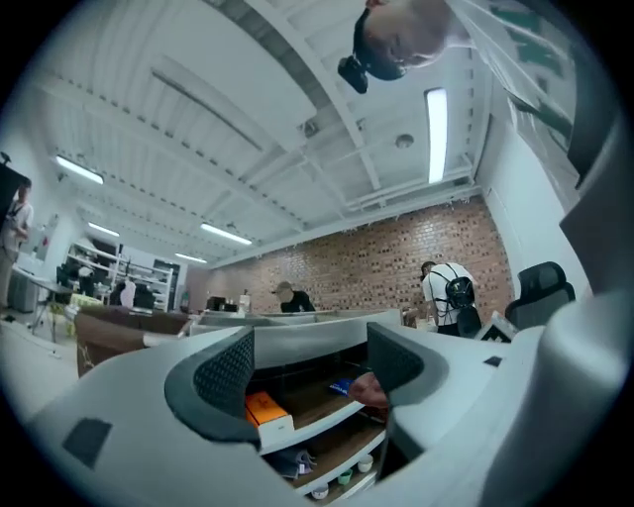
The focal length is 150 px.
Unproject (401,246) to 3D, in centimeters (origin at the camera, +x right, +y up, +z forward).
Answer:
(139.2, 9.9, 224.2)

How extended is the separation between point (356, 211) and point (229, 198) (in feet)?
8.062

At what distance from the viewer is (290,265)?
3.471m

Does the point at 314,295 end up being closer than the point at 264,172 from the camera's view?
No

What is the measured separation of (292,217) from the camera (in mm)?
3239

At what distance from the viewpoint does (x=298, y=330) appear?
12.37 inches

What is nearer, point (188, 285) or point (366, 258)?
point (366, 258)

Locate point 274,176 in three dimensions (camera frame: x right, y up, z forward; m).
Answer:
(-0.648, 1.187, 2.159)

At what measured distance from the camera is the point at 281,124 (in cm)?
111.1

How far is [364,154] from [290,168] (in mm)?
1045

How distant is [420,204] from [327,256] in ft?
6.377

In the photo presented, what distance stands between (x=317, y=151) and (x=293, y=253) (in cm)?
232.7

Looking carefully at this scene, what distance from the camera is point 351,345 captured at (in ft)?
1.304

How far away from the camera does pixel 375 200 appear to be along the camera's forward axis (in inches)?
90.84

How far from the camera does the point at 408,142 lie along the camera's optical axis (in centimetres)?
118.0

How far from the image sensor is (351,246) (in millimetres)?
2747

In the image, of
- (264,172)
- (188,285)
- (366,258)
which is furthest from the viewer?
(188,285)

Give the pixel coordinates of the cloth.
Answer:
[369,389]
